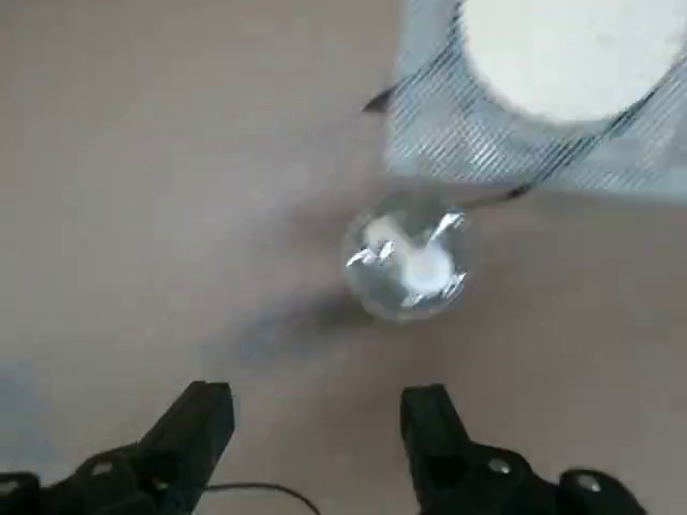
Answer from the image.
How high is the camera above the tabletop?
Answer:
Roughly 0.285 m
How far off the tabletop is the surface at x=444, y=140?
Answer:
Roughly 0.116 m
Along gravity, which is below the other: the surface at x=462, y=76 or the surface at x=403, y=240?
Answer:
The surface at x=403, y=240
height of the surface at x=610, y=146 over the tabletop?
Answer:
Roughly 0.118 m
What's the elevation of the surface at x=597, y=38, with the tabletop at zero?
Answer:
Roughly 0.123 m
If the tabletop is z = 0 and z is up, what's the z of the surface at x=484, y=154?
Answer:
Roughly 0.116 m
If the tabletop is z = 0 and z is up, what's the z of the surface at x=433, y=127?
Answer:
Roughly 0.115 m
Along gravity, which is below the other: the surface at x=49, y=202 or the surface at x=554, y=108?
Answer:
The surface at x=49, y=202
